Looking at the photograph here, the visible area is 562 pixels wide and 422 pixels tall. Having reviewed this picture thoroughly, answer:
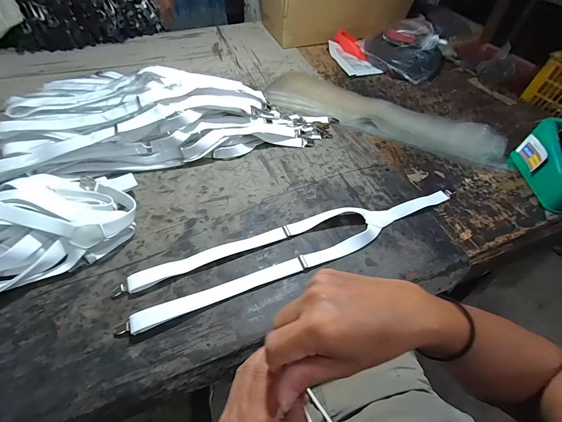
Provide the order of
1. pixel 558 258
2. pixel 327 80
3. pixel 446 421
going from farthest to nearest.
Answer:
1. pixel 558 258
2. pixel 327 80
3. pixel 446 421

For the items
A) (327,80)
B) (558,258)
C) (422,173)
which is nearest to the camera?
(422,173)

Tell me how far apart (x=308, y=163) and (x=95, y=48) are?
947 mm

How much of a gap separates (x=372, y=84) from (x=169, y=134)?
25.67 inches

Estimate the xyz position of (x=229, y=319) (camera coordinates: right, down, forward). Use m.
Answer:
(-0.081, 0.170, 0.440)

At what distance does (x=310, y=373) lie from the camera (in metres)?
0.21

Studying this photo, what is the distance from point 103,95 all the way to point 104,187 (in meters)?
0.27

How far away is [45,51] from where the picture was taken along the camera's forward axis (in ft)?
3.21

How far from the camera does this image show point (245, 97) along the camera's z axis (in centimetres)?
68.2

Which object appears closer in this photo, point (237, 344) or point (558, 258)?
point (237, 344)

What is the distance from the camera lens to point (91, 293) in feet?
1.50

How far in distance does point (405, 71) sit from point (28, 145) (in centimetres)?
102.5

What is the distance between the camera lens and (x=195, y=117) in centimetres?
61.5

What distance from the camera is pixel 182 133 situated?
2.018ft

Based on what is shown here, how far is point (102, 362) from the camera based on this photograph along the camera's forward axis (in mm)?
393

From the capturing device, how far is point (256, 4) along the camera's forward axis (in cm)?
124.1

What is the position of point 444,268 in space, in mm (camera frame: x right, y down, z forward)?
(293, 104, 504)

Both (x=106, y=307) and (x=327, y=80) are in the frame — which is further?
(x=327, y=80)

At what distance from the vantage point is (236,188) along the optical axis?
61.6 cm

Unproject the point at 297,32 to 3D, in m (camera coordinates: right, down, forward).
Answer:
(0.061, -0.673, 1.057)

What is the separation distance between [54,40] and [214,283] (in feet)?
3.56

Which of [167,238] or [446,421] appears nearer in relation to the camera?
[446,421]

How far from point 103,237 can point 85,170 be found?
0.24 m
